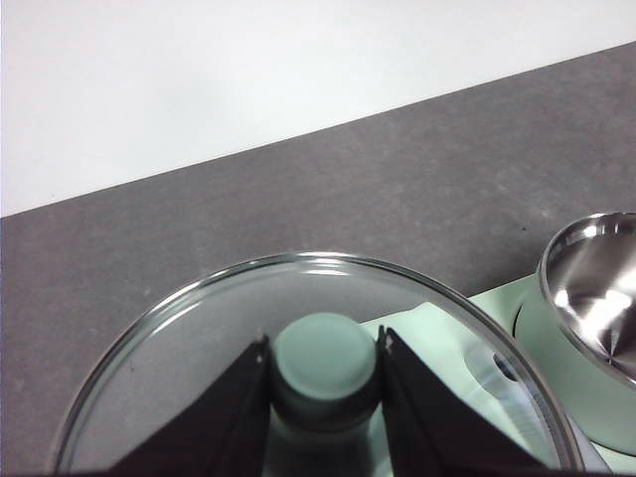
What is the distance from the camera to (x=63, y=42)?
47.9 centimetres

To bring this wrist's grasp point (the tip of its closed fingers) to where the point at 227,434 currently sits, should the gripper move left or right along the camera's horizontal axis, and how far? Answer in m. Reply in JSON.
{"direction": "left", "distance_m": 0.018}

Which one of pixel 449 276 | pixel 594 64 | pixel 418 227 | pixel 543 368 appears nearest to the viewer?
pixel 543 368

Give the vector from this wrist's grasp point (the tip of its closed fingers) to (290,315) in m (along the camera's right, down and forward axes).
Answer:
(-0.015, 0.001, 0.056)

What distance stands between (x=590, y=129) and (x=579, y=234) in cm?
40.2

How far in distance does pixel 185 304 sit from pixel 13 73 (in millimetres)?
464

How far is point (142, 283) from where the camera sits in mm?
508

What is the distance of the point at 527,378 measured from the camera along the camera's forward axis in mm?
155

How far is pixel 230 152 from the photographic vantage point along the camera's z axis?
65.6 cm

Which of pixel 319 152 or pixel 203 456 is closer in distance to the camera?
pixel 203 456

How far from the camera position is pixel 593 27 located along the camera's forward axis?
2.490 ft

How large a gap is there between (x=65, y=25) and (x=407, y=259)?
1.449ft

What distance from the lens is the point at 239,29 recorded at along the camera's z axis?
1.777 ft

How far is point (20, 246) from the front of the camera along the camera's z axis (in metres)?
0.555

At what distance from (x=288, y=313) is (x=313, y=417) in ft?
0.250

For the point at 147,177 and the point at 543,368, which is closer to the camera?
the point at 543,368

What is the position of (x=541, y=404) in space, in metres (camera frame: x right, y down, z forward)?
(0.071, 0.055, 0.150)

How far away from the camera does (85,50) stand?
49.3cm

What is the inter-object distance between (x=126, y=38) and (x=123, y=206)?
8.14 inches

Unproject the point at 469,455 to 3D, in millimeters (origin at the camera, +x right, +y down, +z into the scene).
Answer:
(22, 33, 69)

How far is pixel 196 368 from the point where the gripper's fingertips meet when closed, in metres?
0.066

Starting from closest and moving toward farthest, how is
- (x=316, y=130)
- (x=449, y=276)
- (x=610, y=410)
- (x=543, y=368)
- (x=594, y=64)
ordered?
(x=610, y=410)
(x=543, y=368)
(x=449, y=276)
(x=316, y=130)
(x=594, y=64)

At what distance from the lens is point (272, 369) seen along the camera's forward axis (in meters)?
0.112

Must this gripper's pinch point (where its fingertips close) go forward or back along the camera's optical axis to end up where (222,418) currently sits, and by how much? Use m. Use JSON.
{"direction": "back", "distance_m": 0.042}

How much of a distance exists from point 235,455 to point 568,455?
0.106 metres

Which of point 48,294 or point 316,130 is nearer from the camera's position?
point 48,294

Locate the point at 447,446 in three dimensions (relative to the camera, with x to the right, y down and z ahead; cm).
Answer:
(1.9, 3.3, 7.2)
